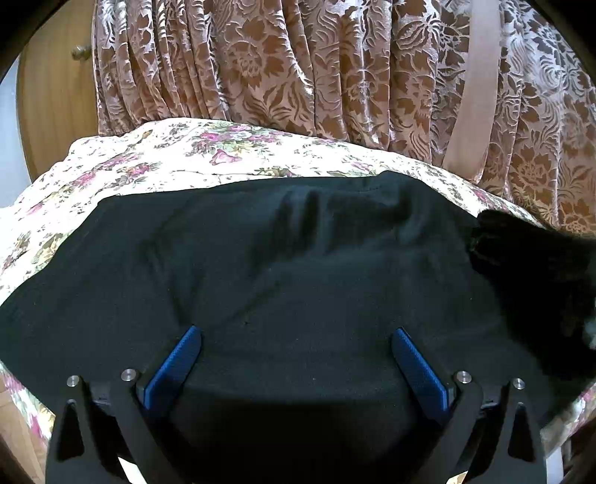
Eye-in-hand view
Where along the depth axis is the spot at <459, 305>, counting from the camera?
approximately 0.121 m
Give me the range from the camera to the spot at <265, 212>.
approximately 0.156 m
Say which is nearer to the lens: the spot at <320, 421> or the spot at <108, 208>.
the spot at <320, 421>
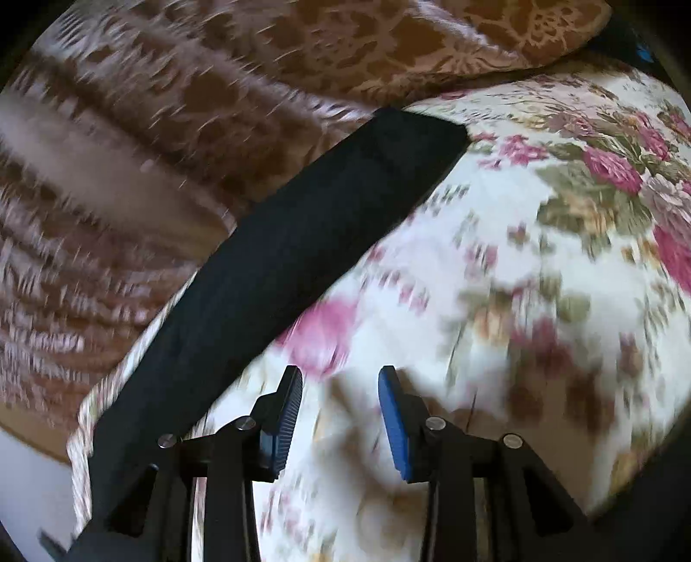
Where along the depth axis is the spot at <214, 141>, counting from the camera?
approximately 0.252 m
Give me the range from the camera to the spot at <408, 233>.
approximately 0.169 m
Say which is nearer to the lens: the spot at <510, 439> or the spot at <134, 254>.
the spot at <510, 439>
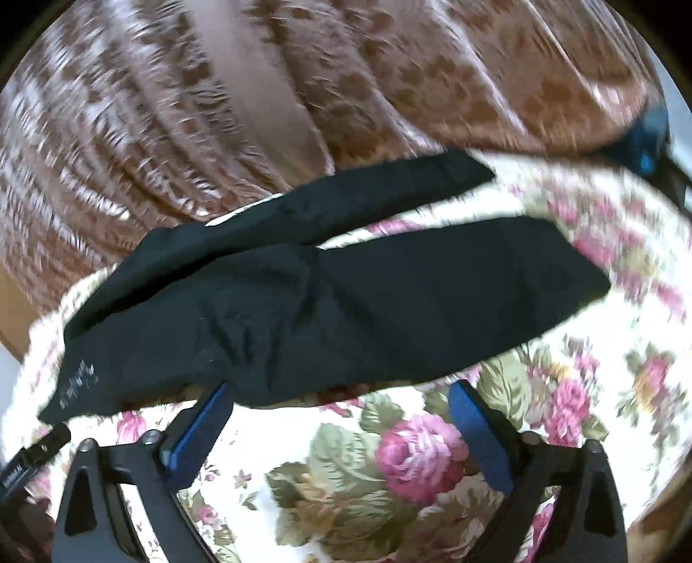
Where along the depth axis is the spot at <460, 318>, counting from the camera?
approximately 0.189 m
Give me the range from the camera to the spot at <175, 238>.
approximately 0.359 m
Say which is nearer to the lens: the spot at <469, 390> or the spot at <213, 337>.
the spot at <469, 390>
